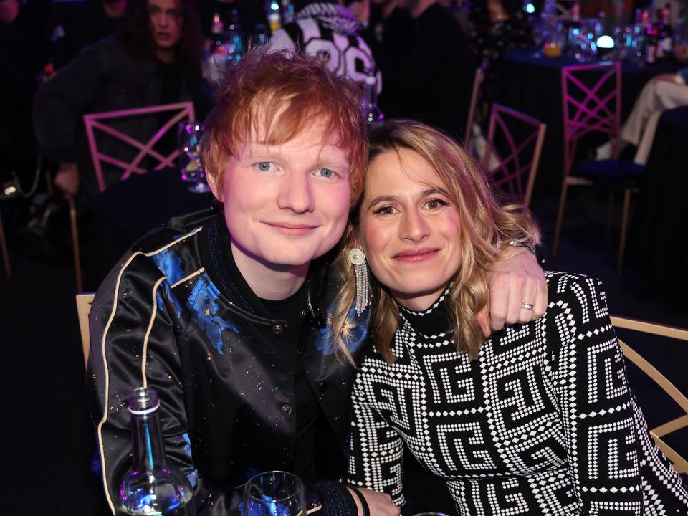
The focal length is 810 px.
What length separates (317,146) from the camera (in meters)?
1.30

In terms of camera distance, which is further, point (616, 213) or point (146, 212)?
point (616, 213)

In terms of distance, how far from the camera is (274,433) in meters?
1.52

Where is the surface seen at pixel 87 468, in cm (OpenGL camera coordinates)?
(-88, -72, -284)

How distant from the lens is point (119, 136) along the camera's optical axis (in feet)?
11.6

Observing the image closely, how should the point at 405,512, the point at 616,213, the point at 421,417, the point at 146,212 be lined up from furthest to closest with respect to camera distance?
the point at 616,213
the point at 146,212
the point at 405,512
the point at 421,417

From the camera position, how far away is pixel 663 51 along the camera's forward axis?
18.9 ft

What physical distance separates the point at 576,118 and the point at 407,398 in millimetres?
3540

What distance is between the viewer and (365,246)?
1.51 meters

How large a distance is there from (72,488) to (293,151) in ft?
6.25

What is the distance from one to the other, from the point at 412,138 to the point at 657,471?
76 cm

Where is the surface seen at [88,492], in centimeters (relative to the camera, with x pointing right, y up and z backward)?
(-84, -77, -270)

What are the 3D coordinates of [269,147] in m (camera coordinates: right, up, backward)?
(-0.12, 0.17, -1.29)

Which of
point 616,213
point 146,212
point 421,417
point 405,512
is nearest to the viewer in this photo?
point 421,417

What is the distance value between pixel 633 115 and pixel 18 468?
4.29 meters

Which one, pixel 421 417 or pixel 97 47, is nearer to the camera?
pixel 421 417

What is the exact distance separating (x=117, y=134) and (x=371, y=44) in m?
2.99

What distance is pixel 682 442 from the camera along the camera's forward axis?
288 cm

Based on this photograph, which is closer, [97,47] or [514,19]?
[97,47]

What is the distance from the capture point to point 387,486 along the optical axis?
1.69 meters

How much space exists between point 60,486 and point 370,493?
1.69 m

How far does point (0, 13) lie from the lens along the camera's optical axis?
17.0 ft

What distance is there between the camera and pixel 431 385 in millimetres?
1540
